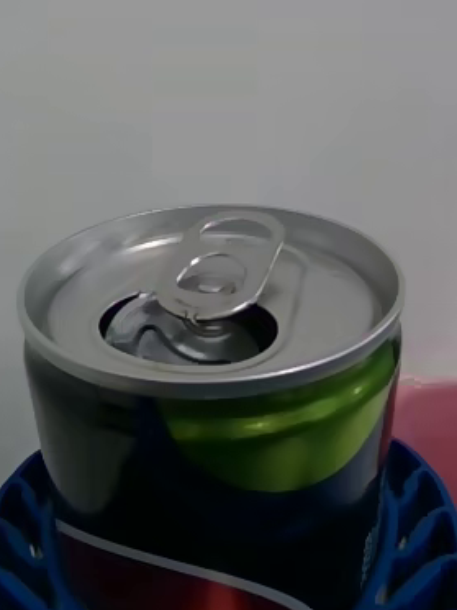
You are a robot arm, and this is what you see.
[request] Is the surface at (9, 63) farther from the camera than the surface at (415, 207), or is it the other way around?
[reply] the surface at (415, 207)
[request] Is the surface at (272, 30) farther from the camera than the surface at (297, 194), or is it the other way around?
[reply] the surface at (297, 194)
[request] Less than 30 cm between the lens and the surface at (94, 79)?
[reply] yes
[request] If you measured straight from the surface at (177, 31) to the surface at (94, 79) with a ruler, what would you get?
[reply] 3.1 cm
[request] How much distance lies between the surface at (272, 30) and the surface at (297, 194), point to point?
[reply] 6.5 cm
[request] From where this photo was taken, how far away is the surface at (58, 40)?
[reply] 16.8 cm
